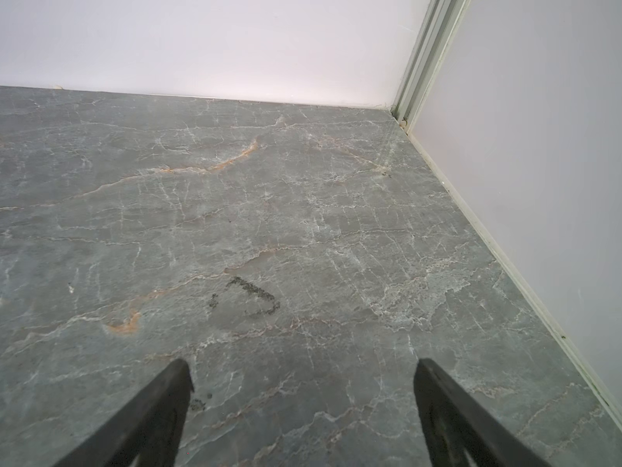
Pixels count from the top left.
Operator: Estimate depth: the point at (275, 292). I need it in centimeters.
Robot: 20
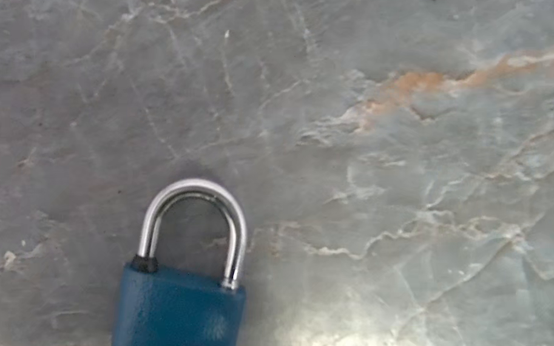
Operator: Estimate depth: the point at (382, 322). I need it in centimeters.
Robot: 14
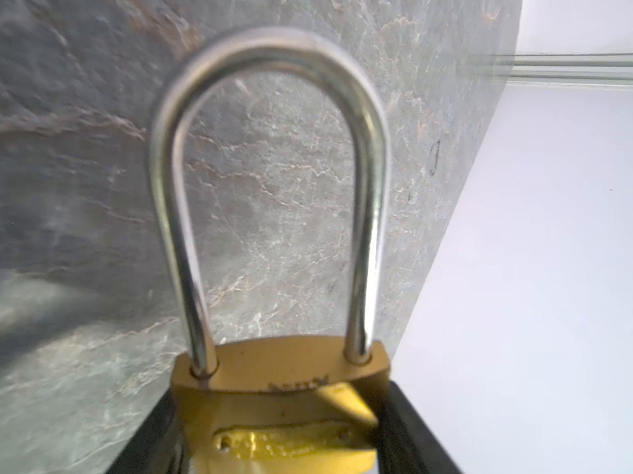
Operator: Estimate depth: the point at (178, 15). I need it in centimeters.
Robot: 9
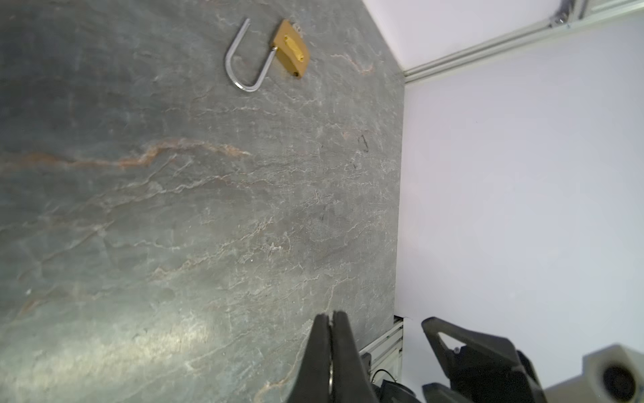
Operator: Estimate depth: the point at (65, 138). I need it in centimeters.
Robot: 16
